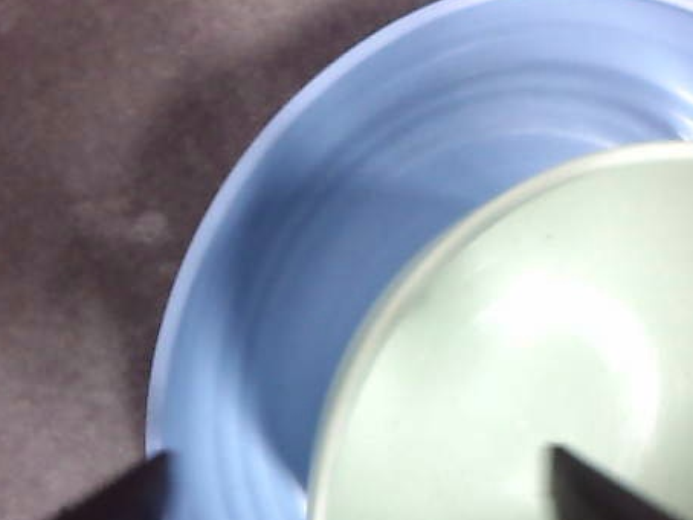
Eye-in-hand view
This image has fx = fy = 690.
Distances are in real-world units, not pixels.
How far is the point at (x=646, y=320) to the point at (x=124, y=313)?
12.7 centimetres
How far is the point at (x=122, y=185) to the point at (x=451, y=61)?
8.0 centimetres
How far is the point at (x=356, y=17) to the point at (x=260, y=95)?
3.0 centimetres
Are the camera and the point at (x=122, y=185) less than 20 centimetres apart? Answer yes or no.
Yes
what is distance of the point at (x=235, y=340) to the camera
15.8 centimetres
